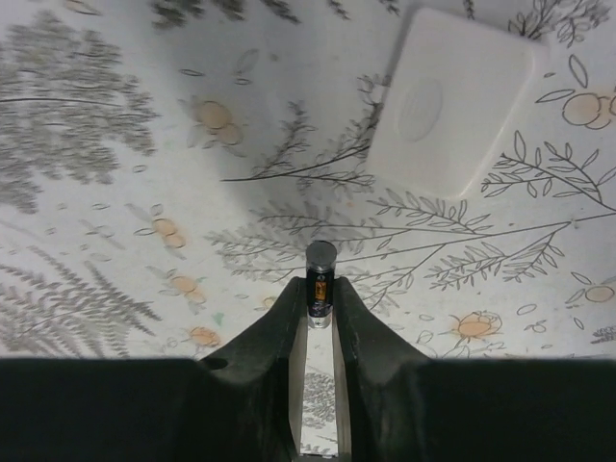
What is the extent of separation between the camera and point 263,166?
142mm

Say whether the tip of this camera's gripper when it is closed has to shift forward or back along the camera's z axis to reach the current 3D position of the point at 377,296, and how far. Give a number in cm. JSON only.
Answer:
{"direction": "forward", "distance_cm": 2.6}

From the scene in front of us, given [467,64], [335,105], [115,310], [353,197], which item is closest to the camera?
[467,64]

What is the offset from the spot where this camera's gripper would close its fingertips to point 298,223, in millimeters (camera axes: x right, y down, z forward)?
(-8, -23, 7)

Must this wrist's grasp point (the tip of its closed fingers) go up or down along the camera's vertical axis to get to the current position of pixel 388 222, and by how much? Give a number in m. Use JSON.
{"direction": "up", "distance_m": 0.023}

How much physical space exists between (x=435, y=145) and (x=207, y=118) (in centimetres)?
7.1

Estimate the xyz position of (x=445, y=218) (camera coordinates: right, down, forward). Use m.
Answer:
(0.047, -0.004, 0.140)

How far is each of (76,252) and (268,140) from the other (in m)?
0.123

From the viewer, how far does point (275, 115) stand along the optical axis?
0.421 ft

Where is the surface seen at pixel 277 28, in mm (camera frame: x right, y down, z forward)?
(-8, -54, 111)

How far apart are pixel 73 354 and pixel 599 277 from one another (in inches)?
11.86

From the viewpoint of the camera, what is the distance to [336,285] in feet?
0.443

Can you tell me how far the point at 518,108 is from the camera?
0.357 feet

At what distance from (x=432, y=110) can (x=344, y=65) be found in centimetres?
2.7

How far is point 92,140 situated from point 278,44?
0.263ft

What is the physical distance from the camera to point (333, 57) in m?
0.112

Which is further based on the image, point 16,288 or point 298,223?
point 16,288

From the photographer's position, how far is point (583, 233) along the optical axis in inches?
5.20

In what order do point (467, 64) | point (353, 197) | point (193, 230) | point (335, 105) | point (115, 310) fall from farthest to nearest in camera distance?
point (115, 310), point (193, 230), point (353, 197), point (335, 105), point (467, 64)

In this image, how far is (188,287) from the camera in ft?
0.653

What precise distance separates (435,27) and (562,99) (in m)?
0.039

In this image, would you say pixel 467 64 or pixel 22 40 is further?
pixel 22 40

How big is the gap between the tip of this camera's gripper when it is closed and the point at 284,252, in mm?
27

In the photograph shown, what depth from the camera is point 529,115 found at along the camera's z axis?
0.363ft

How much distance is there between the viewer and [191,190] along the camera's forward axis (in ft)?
0.514

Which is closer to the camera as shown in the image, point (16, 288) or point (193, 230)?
point (193, 230)

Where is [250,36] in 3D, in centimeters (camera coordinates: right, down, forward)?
(-1.5, -5.3, 11.3)
